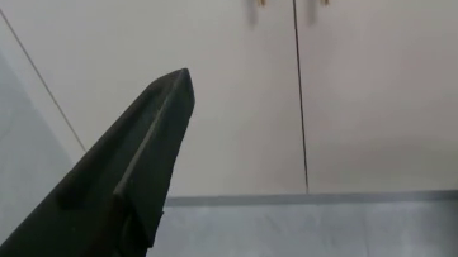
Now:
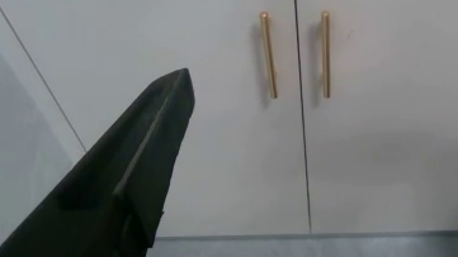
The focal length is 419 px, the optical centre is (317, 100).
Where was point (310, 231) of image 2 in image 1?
[306, 190]
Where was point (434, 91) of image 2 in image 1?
[451, 3]
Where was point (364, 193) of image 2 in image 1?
[368, 142]
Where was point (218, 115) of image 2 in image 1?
[198, 34]
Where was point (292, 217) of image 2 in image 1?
[287, 173]
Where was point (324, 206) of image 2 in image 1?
[322, 160]
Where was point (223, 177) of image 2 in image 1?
[207, 120]
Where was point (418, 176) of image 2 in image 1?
[429, 120]
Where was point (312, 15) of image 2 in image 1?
out of view
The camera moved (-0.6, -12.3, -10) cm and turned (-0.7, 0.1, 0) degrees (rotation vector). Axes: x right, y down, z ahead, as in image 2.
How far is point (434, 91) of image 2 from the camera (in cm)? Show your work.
Match in image 1: (451, 3)
Lens distortion: small
With the camera's turn undone = (451, 3) rotated by (0.7, -0.1, 0) degrees = (451, -2)
Parallax in y = -2 - 91 = -93 px
Pixels from centre = -2 - 100 = -102 px
Depth = (focal length * move down - pixels from centre * move ahead) / parallax = (419 * (-12.3) - (-102) * (-10)) / (-93) = (-5153.7 - 1020) / (-93) = -6173.7 / (-93) = 66.4 cm
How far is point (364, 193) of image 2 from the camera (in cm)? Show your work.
Match in image 1: (368, 142)
Lens distortion: small
With the camera's turn undone = (368, 142) rotated by (0.7, -0.1, 0) degrees = (367, 137)
Parallax in y = 137 - 193 = -56 px
Pixels from centre = 137 - 100 = 37 px
Depth = (focal length * move down - pixels from centre * move ahead) / parallax = (419 * (-12.3) - 37 * (-10)) / (-56) = (-5153.7 - (-370)) / (-56) = -4783.7 / (-56) = 85.4 cm
